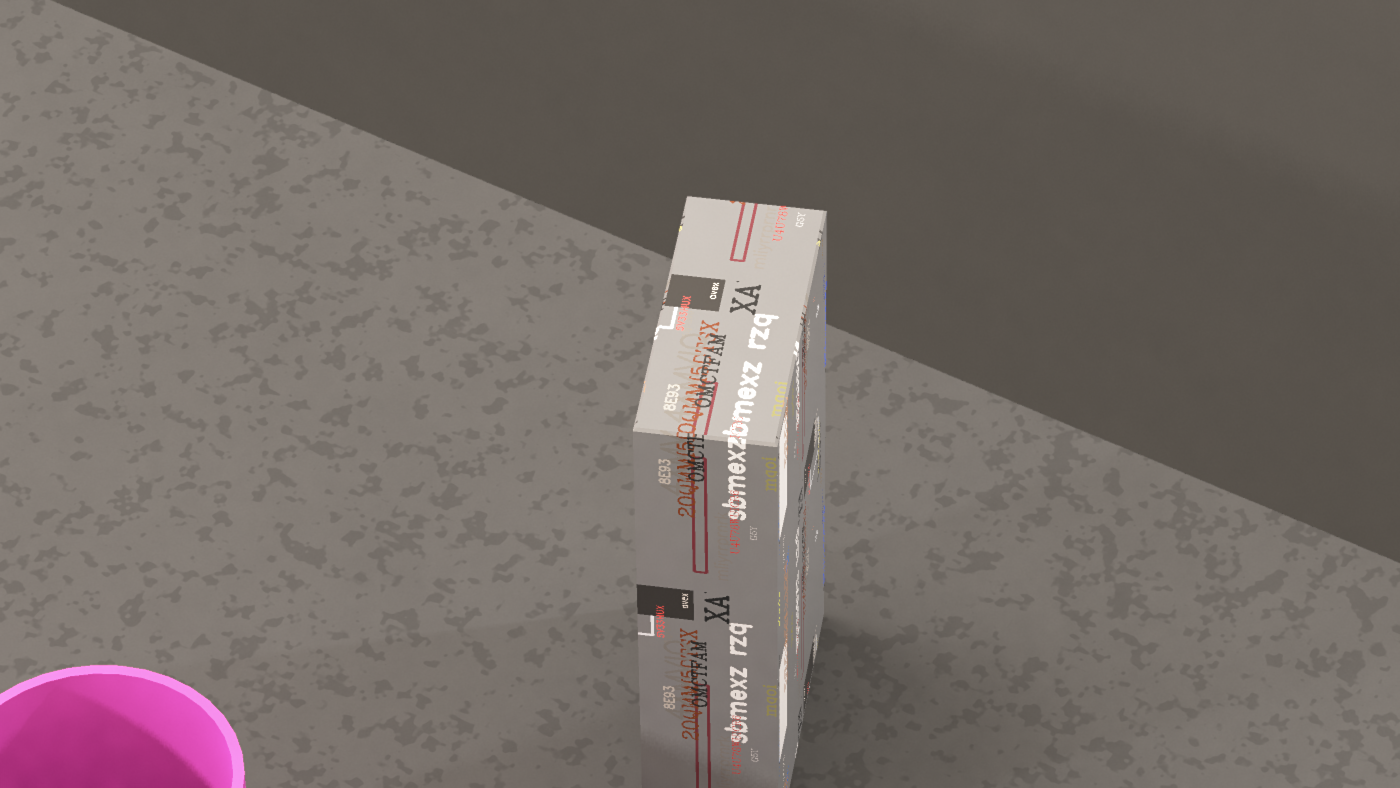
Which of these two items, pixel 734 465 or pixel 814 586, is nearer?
pixel 734 465

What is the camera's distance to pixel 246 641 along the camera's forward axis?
72.75 inches

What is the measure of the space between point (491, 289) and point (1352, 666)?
0.298m

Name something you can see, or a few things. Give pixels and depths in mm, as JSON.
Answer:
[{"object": "box", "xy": [732, 497], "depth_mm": 1688}]

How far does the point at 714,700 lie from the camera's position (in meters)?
1.750

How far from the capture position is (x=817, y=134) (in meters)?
2.290

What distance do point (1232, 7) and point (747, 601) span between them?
1.590 feet

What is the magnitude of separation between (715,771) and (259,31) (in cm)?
72.1

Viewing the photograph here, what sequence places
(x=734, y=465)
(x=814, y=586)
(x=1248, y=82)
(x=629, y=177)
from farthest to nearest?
(x=629, y=177) > (x=1248, y=82) > (x=814, y=586) > (x=734, y=465)

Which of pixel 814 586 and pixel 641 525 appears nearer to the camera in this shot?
pixel 641 525

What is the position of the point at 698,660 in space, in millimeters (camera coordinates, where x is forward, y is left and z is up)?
(1739, 0, -73)

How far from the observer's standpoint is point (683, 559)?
1.710 metres

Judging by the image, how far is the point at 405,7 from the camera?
237.0 cm

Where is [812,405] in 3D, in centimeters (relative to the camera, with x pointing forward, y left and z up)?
(175.2, -3.1, -0.3)

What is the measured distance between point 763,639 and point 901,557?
148 mm

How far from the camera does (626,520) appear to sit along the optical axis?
74.00 inches

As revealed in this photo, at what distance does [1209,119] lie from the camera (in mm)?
2175

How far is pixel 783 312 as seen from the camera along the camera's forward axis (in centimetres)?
170.5
